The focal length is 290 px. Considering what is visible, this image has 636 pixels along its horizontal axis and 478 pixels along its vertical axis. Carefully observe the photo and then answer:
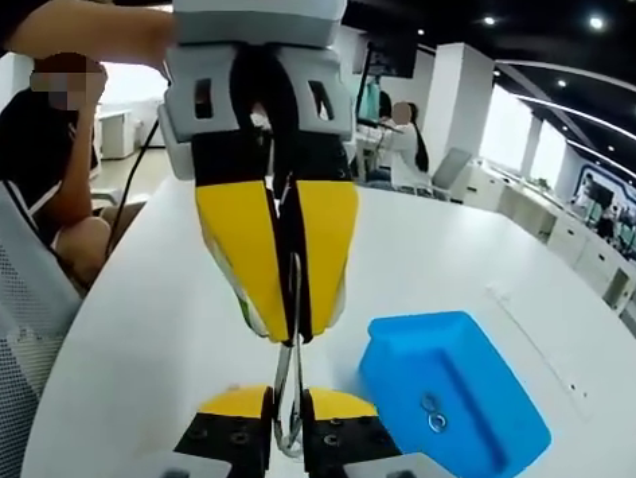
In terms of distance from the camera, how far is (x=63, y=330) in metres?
0.20

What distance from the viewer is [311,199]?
87mm

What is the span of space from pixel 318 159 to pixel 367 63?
1.95 meters

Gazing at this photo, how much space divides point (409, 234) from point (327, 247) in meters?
0.50

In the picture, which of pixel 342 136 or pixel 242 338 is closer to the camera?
pixel 342 136

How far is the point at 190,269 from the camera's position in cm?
31.4

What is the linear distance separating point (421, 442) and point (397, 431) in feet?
0.10

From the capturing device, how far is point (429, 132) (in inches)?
159.06

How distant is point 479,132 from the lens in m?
3.75

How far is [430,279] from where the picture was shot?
1.339 feet

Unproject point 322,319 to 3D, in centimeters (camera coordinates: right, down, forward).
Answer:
(0.1, 2.3, 7.8)

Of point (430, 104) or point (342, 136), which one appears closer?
point (342, 136)

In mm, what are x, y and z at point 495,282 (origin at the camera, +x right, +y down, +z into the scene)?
(331, 72, 449)

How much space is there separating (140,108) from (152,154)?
801 millimetres

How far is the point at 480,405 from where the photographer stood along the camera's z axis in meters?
0.20

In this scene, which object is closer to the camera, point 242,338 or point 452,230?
point 242,338

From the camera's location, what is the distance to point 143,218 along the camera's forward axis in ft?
1.31

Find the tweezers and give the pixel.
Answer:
(288, 368)
